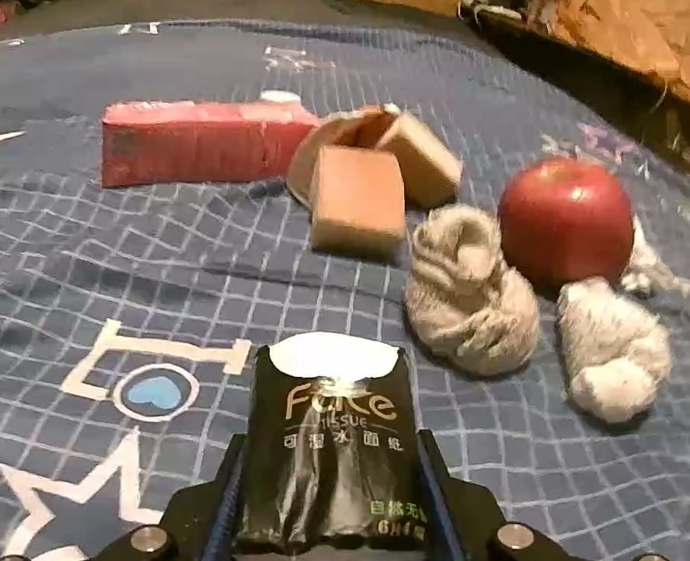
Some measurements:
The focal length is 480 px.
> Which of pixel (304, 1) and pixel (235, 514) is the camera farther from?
pixel (304, 1)
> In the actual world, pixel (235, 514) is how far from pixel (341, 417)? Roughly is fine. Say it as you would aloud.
three centimetres
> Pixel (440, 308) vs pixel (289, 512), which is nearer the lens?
pixel (289, 512)
